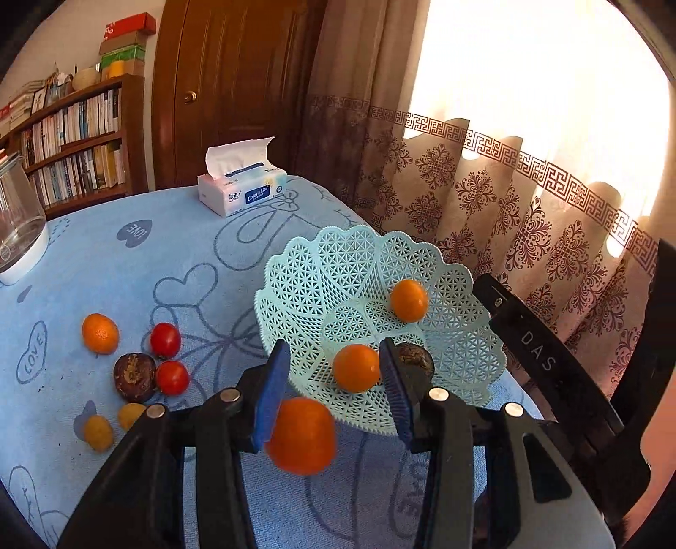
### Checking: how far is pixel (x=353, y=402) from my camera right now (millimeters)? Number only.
173

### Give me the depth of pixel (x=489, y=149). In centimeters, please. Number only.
46.3

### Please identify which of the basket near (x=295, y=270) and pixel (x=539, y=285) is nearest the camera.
basket near (x=295, y=270)

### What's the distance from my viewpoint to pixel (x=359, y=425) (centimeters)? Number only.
12.5

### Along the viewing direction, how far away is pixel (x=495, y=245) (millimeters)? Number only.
515

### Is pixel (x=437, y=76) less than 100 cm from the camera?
Yes.

